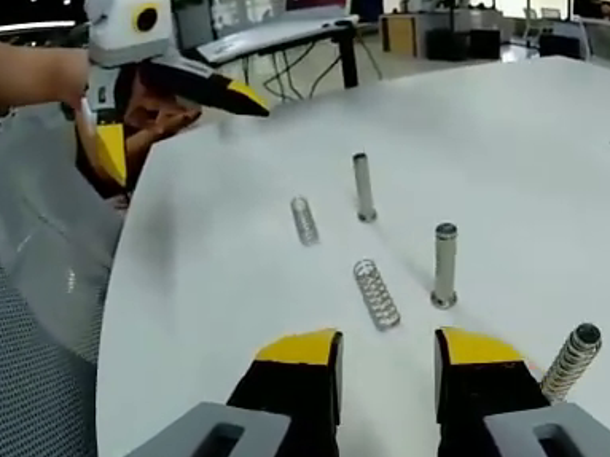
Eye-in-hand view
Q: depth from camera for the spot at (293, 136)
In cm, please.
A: 47.6
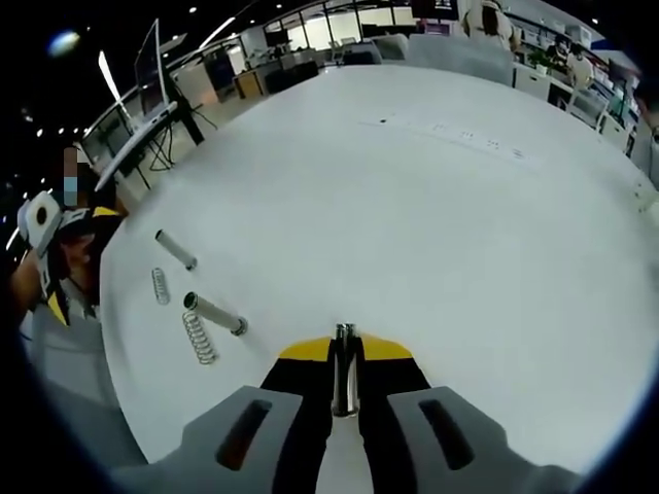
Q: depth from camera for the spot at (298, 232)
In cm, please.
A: 19.9
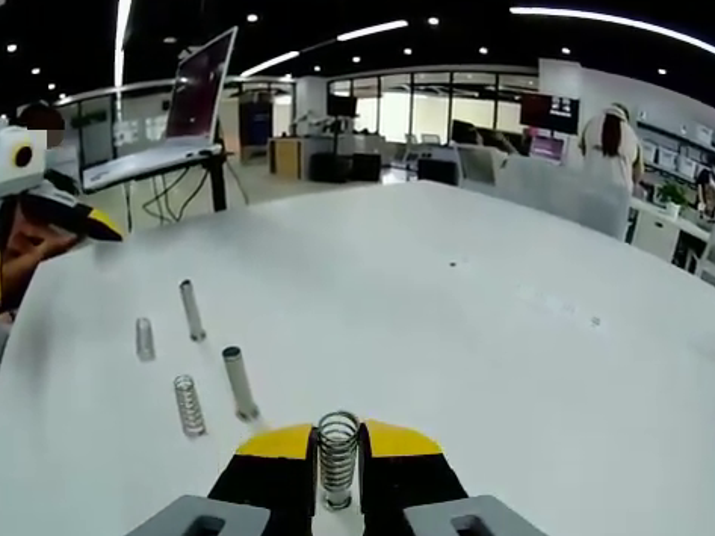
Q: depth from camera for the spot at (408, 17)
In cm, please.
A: 351.7
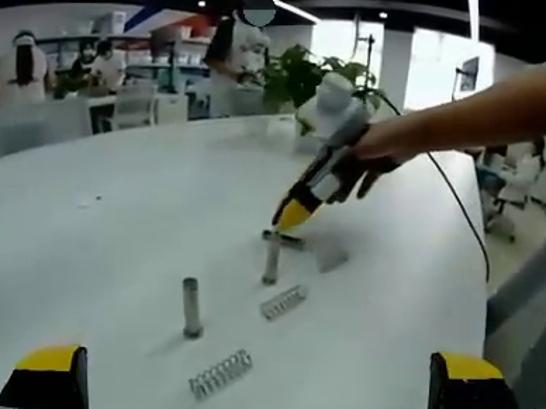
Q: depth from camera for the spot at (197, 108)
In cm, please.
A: 433.9
